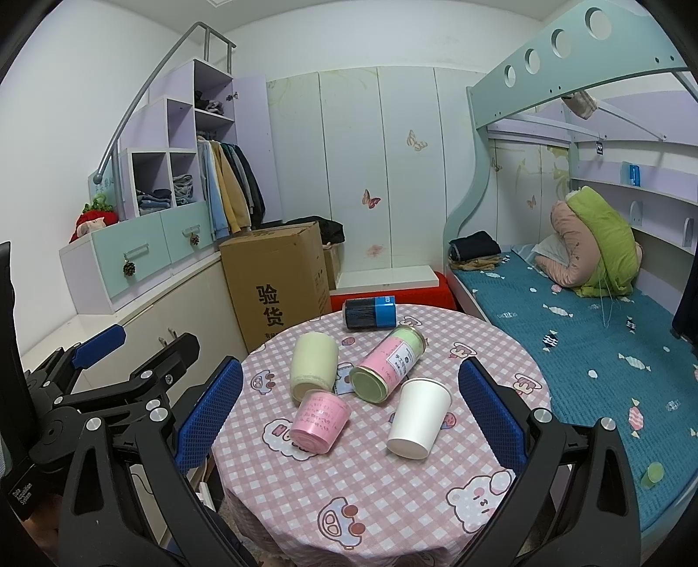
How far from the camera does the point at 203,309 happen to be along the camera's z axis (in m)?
1.07

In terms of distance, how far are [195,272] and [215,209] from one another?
15.86 inches

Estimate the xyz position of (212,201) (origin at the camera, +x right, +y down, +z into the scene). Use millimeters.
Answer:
(-712, -431, 1236)

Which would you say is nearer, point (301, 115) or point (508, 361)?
point (508, 361)

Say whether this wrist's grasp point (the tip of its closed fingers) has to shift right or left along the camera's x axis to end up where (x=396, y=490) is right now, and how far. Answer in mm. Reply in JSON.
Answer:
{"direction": "right", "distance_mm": 54}

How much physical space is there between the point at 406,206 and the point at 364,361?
5.068 feet

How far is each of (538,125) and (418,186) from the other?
1103 mm

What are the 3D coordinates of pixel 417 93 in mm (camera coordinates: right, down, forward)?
(467, -1277, 1441)

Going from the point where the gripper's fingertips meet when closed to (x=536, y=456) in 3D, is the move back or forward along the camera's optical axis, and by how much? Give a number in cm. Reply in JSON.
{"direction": "back", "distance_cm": 8.2}

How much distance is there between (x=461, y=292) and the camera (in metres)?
1.48

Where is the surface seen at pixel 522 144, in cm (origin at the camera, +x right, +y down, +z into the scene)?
(125.7, -100.5, 145.3)

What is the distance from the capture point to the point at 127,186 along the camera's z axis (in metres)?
0.73

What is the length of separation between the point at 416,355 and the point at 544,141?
2035 millimetres

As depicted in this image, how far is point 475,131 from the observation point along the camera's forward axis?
1468 millimetres

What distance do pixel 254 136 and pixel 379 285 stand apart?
130.9cm

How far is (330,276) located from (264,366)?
3.688 ft

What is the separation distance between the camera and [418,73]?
1.38 meters

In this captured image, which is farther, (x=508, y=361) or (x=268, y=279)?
(x=268, y=279)

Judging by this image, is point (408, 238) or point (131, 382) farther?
point (408, 238)

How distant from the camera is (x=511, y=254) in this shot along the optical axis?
1715mm

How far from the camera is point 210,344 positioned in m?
1.09

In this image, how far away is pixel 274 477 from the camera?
26.3 centimetres

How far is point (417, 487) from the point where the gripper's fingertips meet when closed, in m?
0.23

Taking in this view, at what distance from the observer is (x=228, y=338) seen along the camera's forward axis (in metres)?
1.24

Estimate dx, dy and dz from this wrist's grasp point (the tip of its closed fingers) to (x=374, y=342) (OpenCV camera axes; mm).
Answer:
(52, 82, 409)

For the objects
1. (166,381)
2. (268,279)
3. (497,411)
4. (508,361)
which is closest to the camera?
(497,411)

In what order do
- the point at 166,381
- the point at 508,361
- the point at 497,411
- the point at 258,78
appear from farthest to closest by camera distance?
the point at 258,78
the point at 508,361
the point at 166,381
the point at 497,411
